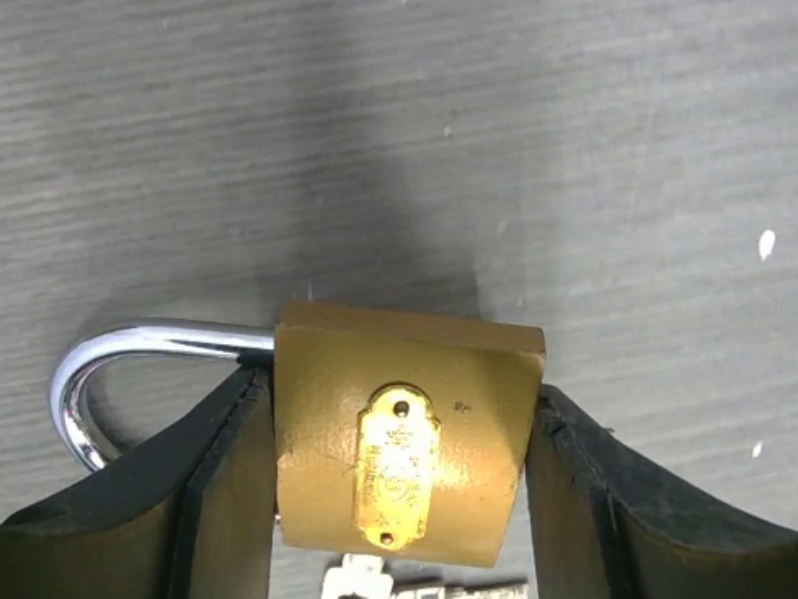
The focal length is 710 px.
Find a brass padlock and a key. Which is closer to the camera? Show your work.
Brass padlock: at (405, 389), depth ≈ 12.7 cm
Key: at (358, 578), depth ≈ 19.2 cm
Compare the depths: 12.7 < 19.2
Closer: brass padlock
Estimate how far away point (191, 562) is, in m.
0.079
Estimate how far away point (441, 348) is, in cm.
12.5
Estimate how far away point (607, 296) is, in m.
0.160
